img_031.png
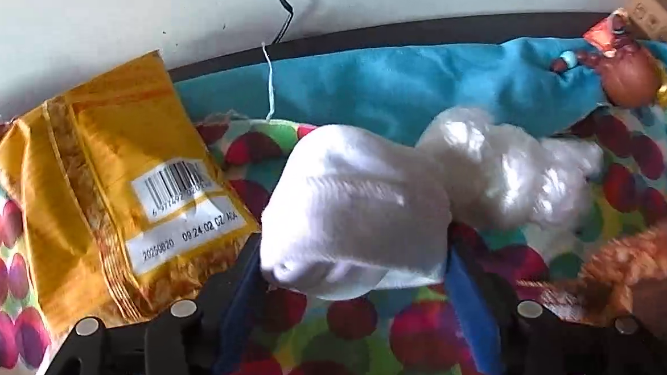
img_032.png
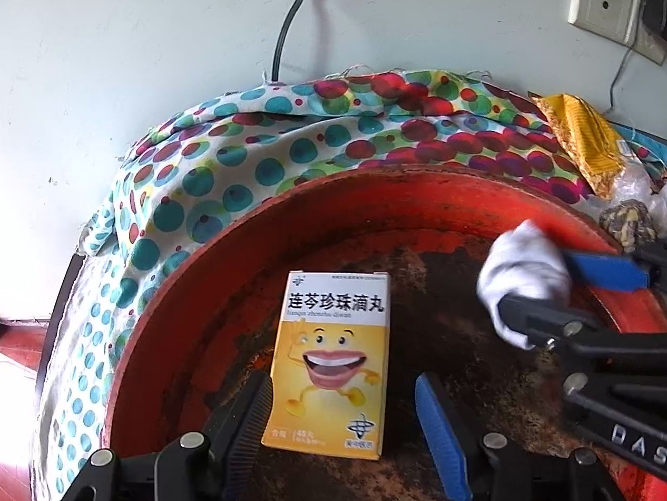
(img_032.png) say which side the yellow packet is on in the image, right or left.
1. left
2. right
2.
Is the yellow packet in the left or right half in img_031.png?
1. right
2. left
2.
